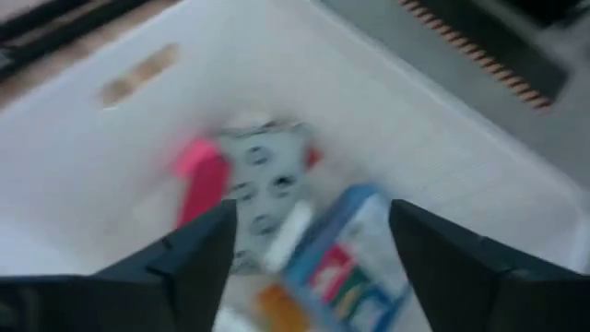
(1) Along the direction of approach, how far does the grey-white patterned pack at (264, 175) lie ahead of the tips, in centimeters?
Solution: Looks like 24.9 cm.
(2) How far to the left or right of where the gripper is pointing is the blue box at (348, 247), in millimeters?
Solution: It comes to 53 mm right.
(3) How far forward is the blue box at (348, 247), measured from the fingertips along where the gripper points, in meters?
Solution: The blue box at (348, 247) is 0.193 m ahead.
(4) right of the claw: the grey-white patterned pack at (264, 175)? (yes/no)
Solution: No
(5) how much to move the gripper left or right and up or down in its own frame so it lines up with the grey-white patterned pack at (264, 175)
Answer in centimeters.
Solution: Shift 4.7 cm left and 8.7 cm down.
